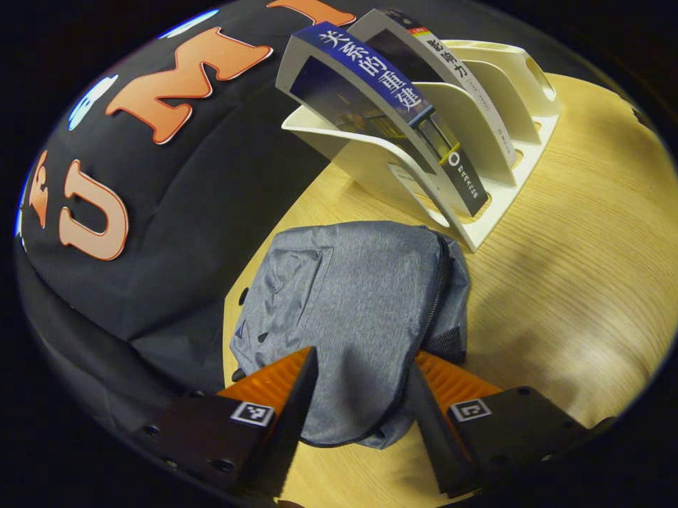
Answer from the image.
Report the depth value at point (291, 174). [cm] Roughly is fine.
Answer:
57 cm
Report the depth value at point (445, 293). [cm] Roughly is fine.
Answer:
17 cm
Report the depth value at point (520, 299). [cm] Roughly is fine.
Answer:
13 cm
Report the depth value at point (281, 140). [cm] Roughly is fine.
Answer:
49 cm
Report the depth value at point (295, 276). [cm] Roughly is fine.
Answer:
32 cm
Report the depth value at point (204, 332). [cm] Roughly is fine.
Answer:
70 cm
